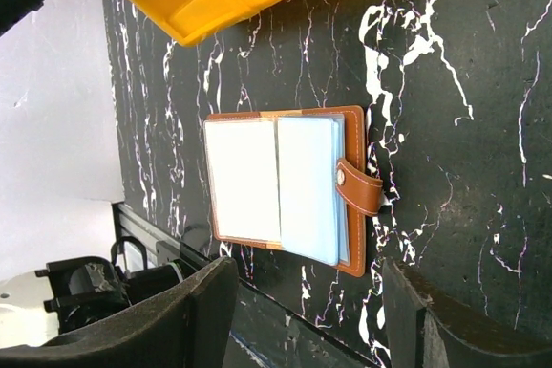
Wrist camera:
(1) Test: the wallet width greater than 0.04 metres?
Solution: Yep
